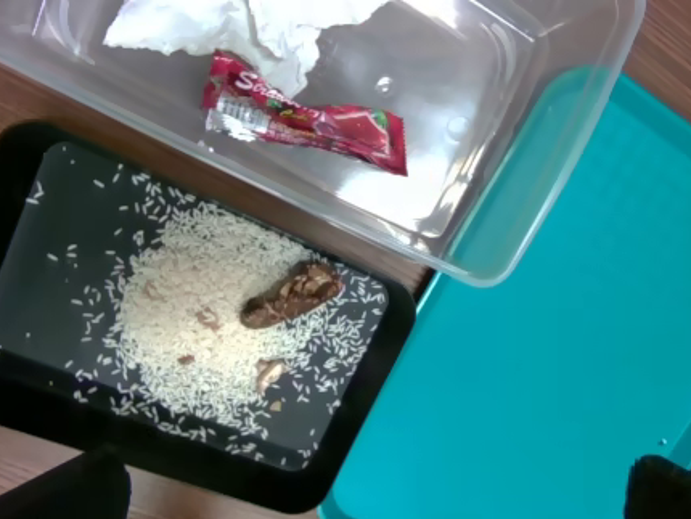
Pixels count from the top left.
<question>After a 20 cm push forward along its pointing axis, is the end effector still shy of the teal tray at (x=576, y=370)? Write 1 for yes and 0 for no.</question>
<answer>1</answer>
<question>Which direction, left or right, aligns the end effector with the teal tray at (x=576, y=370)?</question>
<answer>Right.</answer>
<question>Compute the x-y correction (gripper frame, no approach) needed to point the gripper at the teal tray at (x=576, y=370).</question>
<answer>16.4 cm to the right, then 17.8 cm down.</answer>
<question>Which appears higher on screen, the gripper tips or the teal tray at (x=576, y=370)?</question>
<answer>The teal tray at (x=576, y=370).</answer>
